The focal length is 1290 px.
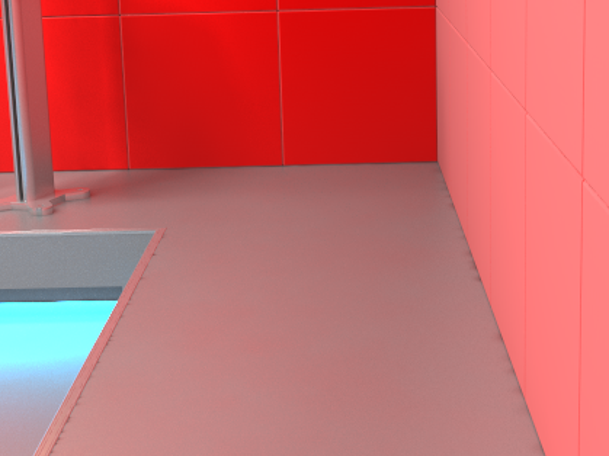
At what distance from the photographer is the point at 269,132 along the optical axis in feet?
13.6

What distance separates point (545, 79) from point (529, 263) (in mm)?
358

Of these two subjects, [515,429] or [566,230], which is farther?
[515,429]

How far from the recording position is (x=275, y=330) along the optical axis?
8.56 ft

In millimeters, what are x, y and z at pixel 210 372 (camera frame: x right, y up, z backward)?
(-174, -266, -2395)

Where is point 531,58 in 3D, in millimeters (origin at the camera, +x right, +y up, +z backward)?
(356, 266, -2006)

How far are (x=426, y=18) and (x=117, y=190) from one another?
3.63 ft

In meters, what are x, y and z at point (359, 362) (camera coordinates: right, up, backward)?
(0.10, -0.25, -2.42)

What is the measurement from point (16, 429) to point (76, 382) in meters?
0.51

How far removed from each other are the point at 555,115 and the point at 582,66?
0.21 metres

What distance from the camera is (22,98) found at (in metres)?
3.61

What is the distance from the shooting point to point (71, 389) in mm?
2327

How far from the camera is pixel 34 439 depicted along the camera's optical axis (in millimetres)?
2751

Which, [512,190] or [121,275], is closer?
[512,190]

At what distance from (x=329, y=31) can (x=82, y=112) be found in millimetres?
836

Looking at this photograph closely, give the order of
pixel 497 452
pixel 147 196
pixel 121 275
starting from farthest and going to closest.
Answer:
pixel 147 196 > pixel 121 275 > pixel 497 452

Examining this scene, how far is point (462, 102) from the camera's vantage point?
320 cm

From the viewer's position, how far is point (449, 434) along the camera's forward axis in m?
2.09

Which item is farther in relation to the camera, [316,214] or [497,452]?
[316,214]

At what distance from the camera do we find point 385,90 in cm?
409

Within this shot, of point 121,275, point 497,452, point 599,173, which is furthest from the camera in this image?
point 121,275

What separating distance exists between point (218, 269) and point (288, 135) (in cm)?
117

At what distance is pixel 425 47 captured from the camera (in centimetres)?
405
